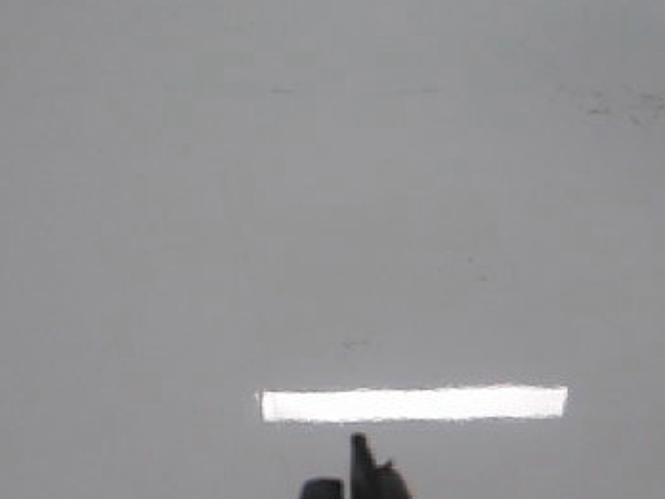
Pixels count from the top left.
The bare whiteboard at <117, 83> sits 37.1 cm from the camera.
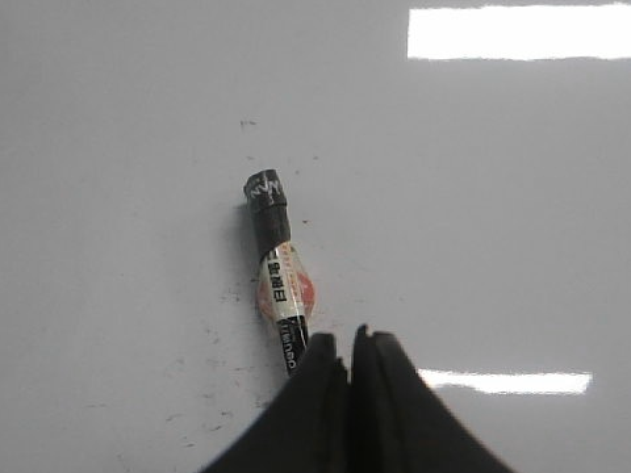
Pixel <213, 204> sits 36.7 cm from the camera.
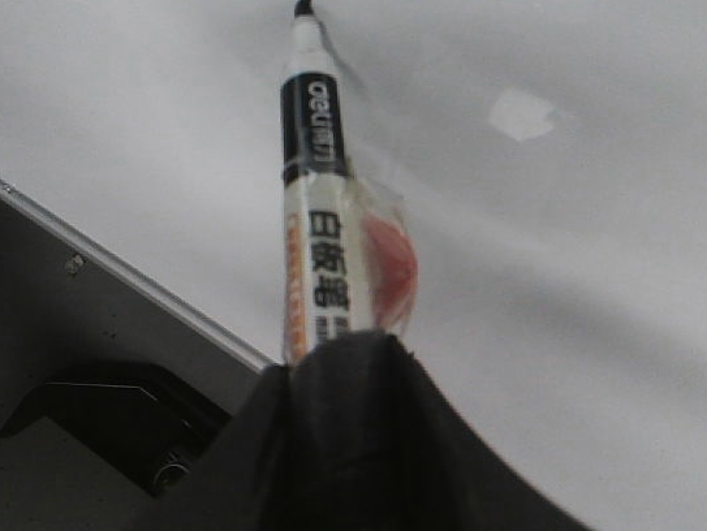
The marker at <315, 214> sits 12.7 cm from the camera.
